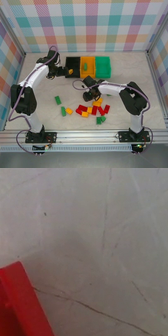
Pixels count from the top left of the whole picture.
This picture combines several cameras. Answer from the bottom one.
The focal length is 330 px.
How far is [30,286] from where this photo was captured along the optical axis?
89 millimetres

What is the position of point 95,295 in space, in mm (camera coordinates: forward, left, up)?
(91, -3, -12)

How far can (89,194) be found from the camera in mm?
89

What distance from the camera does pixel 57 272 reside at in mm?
91

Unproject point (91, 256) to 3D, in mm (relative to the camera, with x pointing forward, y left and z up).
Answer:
(91, -2, -1)

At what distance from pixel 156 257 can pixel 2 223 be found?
0.042 metres

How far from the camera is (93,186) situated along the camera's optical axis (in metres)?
0.089

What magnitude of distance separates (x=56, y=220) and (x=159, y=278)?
31 millimetres

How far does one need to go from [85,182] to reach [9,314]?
40mm

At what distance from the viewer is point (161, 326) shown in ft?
0.300

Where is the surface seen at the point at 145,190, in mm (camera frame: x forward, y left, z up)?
(89, -15, 15)

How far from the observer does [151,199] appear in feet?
0.293

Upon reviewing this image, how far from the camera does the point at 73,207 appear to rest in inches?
3.53

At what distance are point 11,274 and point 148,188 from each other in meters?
0.041

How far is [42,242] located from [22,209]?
0.011 meters

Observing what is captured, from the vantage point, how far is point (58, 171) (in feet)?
0.293

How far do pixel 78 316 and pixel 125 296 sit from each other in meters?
0.014

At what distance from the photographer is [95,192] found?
0.293 ft
